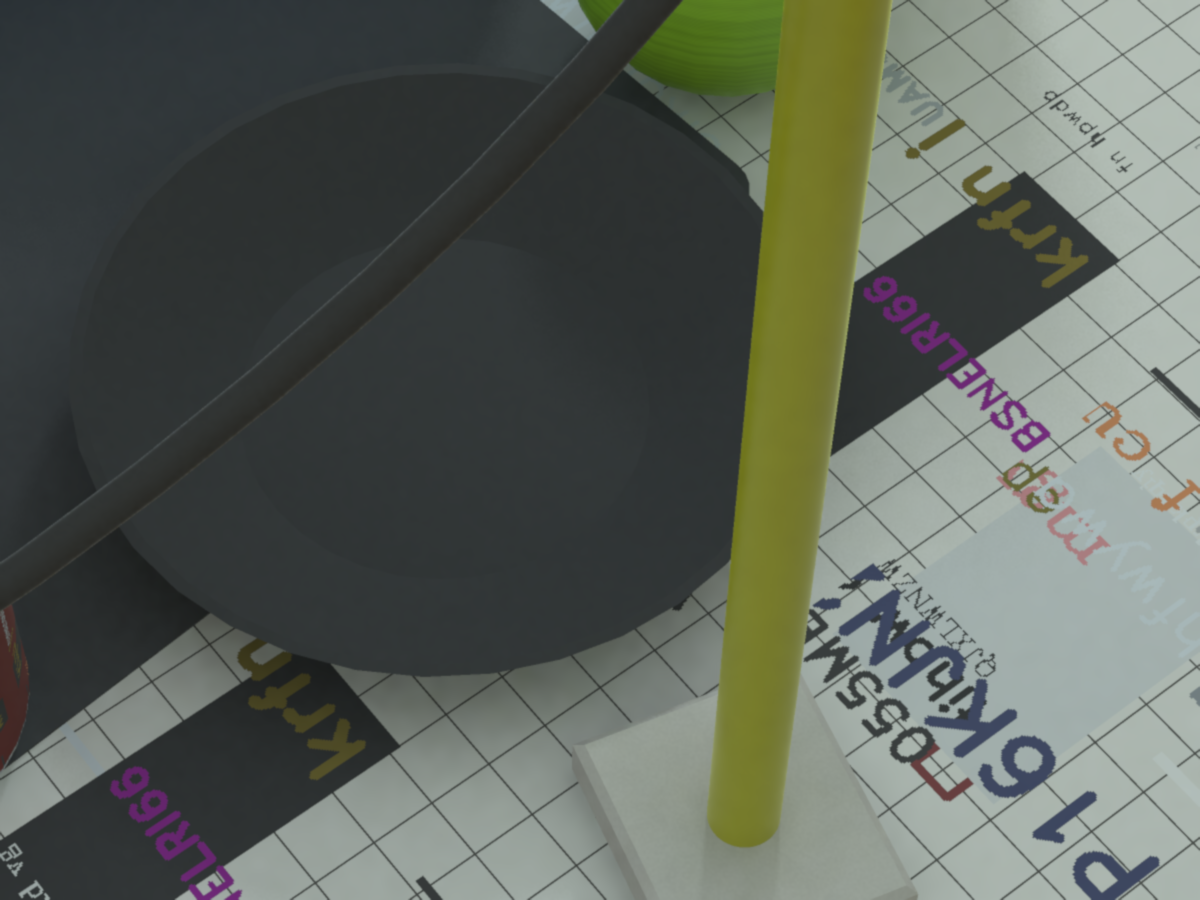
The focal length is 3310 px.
[request] Along the viewing direction, how far away is the spot at pixel (184, 805)? Use mm.
[reply] 712 mm
[request] depth from camera for the plate near (462, 405)
Use mm.
[reply] 764 mm
[request] Give me the range from the camera to the spot at pixel (669, 364). Use mm.
[reply] 767 mm
[request] Estimate the true distance between the spot at pixel (625, 162) and the spot at pixel (669, 364). Use mm.
[reply] 52 mm
[request] Could you estimate how far the spot at pixel (809, 640) is from the camera? Use mm.
[reply] 736 mm
[request] Give me the depth of the spot at pixel (625, 162). Use mm.
[reply] 784 mm
